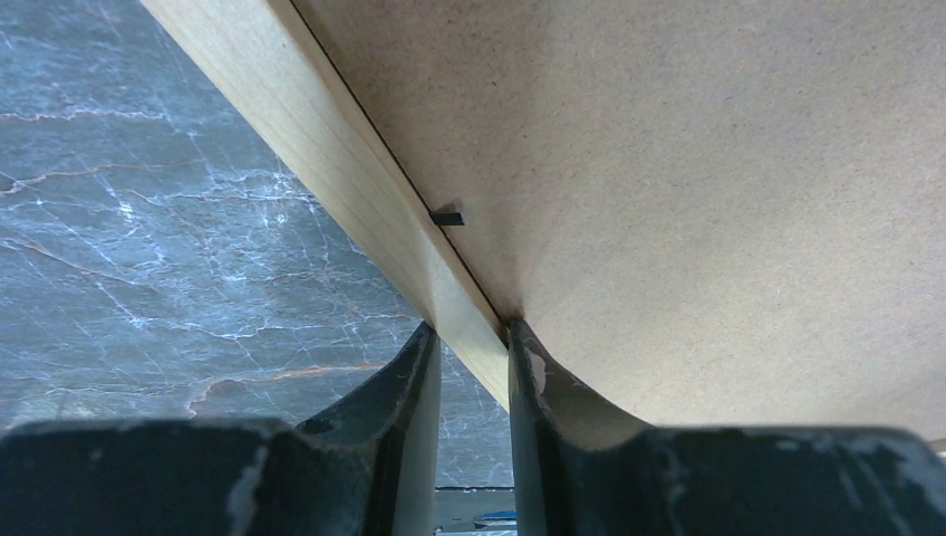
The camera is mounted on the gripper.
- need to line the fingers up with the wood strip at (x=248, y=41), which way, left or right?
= left
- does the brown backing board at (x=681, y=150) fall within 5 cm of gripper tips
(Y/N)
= N
